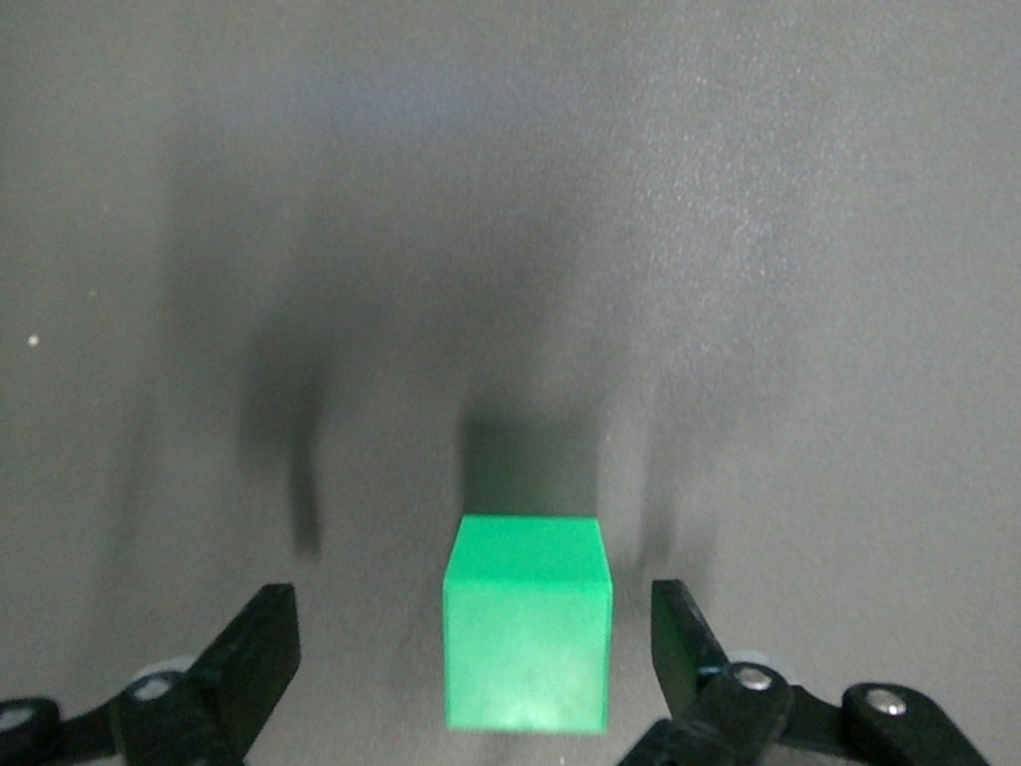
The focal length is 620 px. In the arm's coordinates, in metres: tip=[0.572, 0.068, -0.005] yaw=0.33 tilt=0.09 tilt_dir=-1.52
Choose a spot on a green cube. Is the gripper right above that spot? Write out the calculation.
Green cube: at (527, 583)
Going straight down, the gripper lands at: (476, 623)
Gap right in the image ≈ 0.014 m
Gap up in the image ≈ 0.028 m
Image right, in the arm's axes = (cos(yaw), sin(yaw)) = (cos(0.33), sin(0.33)) = (0.946, 0.324)
Image up, in the arm's axes = (-sin(yaw), cos(yaw)) = (-0.324, 0.946)
Move = gap right * image right + gap up * image up = 0.014 * (0.946, 0.324) + 0.028 * (-0.324, 0.946) = (0.004, 0.031) m
Goal = tip + move = (0.572, 0.068) + (0.004, 0.031) = (0.576, 0.099) m
Distance to move = sqrt(0.004^2 + 0.031^2) = 0.031 m
Lined up (within 0.02 m)? 0.031 >= 0.02, so no
